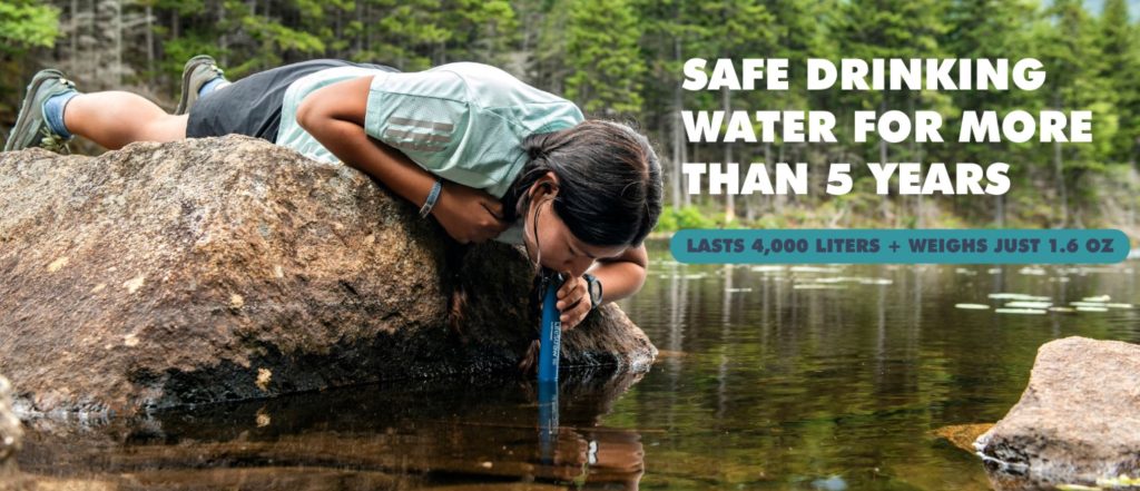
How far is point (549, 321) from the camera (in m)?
3.553
